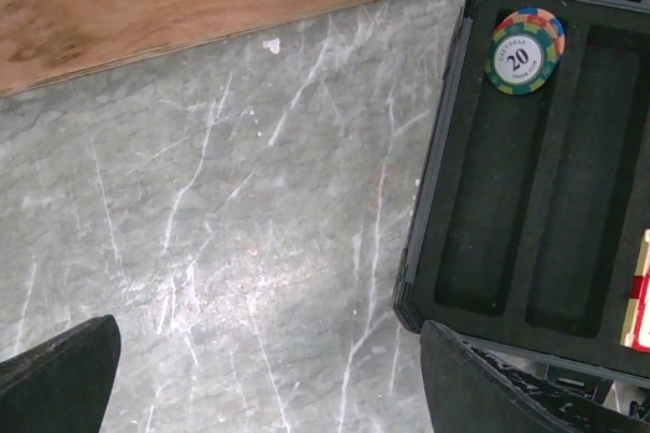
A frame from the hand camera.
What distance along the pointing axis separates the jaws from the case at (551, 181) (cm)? 14.6
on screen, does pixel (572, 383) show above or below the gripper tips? below
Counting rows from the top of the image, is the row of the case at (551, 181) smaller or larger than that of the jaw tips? smaller
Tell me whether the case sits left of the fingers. nope
